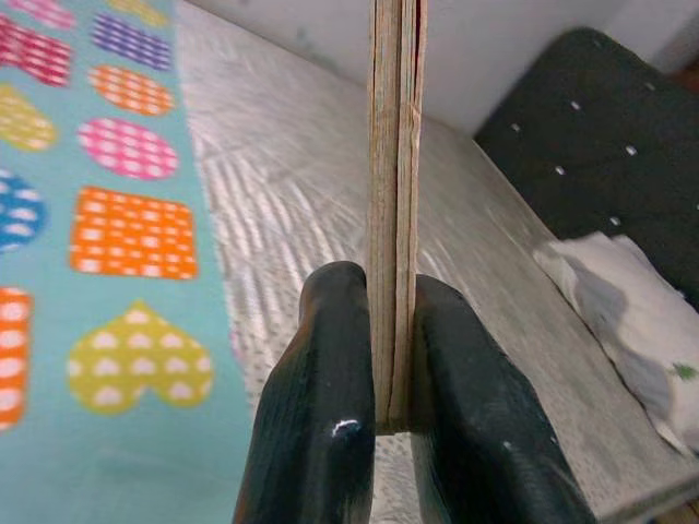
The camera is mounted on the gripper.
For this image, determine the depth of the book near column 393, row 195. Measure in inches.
3.3 in.

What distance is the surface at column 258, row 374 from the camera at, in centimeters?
48.4 cm.

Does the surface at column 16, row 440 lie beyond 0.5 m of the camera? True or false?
False.

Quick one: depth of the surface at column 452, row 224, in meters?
1.090 m.

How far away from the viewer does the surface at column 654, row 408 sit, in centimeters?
96.3 cm.

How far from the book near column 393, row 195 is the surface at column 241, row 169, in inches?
27.6 in.

